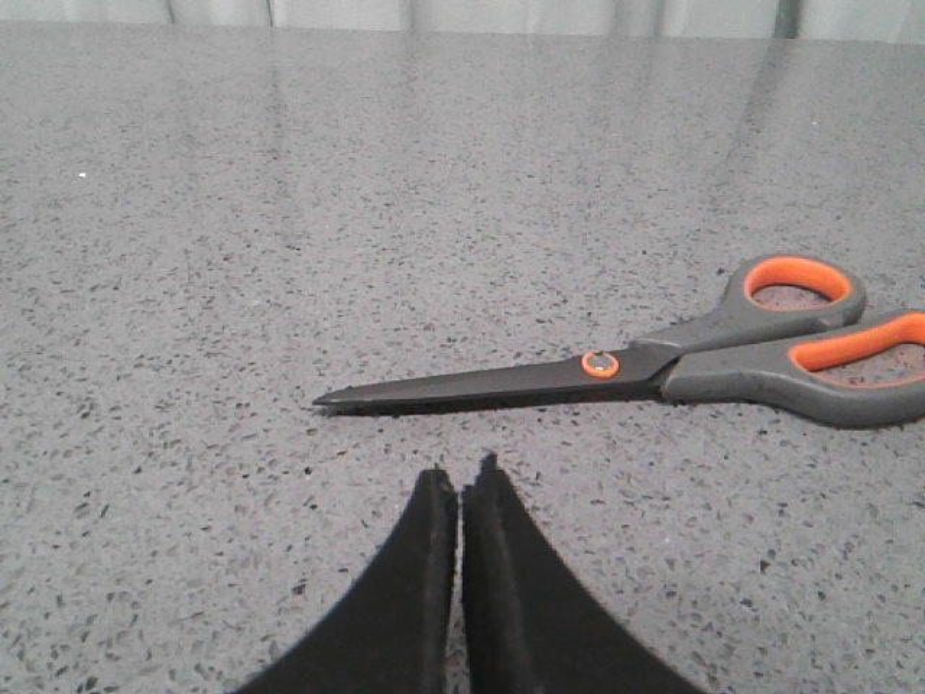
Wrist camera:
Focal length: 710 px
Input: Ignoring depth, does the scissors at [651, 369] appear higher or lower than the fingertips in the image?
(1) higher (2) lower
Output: 1
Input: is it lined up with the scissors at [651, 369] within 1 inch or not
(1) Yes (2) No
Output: 2
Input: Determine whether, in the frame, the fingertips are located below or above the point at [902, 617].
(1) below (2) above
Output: 2
